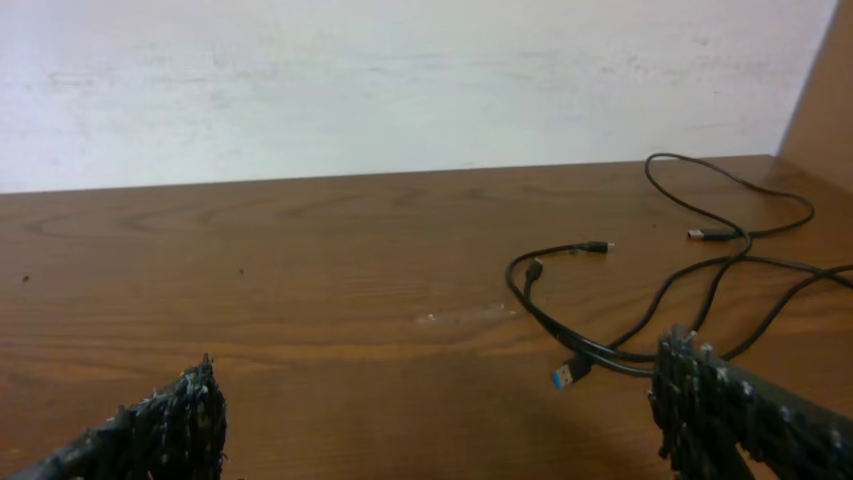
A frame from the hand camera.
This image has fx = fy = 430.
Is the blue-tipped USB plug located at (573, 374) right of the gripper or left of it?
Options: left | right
right
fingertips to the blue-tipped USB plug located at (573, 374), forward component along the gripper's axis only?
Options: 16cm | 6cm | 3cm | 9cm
16cm
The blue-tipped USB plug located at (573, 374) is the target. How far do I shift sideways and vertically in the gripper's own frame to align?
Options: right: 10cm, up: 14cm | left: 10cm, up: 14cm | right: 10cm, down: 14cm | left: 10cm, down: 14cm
right: 10cm, down: 14cm
